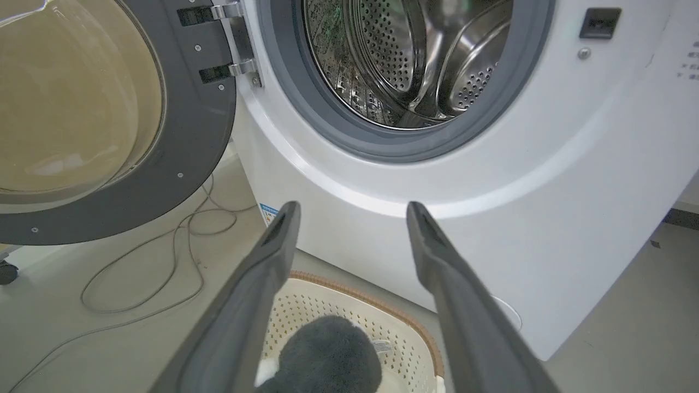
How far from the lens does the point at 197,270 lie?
2.181 feet

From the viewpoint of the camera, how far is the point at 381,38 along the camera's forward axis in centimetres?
65.5

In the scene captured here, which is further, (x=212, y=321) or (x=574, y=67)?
(x=574, y=67)

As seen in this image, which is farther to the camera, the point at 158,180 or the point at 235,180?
the point at 235,180

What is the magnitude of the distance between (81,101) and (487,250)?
522 mm

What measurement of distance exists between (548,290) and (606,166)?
0.18 meters

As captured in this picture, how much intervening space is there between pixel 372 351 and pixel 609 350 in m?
0.41

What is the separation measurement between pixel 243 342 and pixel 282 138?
435mm

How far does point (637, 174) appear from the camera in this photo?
0.21 m

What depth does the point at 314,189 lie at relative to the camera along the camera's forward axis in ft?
1.54

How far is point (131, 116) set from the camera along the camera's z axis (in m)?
0.33

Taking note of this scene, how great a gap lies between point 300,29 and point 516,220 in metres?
0.39

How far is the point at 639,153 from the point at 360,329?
36.5 cm

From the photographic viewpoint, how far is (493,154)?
0.949 feet

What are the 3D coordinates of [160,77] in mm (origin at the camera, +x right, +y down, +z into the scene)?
(-244, -153, 342)

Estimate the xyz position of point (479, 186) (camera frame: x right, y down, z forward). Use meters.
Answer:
(0.155, -0.010, 0.316)

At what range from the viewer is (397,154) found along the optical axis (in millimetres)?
357

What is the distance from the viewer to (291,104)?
0.42 metres

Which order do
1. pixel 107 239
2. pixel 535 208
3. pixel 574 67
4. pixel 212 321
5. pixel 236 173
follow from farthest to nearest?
pixel 236 173
pixel 107 239
pixel 535 208
pixel 574 67
pixel 212 321

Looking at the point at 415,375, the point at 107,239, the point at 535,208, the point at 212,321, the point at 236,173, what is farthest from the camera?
the point at 236,173

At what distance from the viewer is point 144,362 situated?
19.30 inches

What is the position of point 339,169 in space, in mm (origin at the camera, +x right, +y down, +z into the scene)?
(-15, -41, 433)

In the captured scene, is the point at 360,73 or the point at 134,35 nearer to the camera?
the point at 134,35
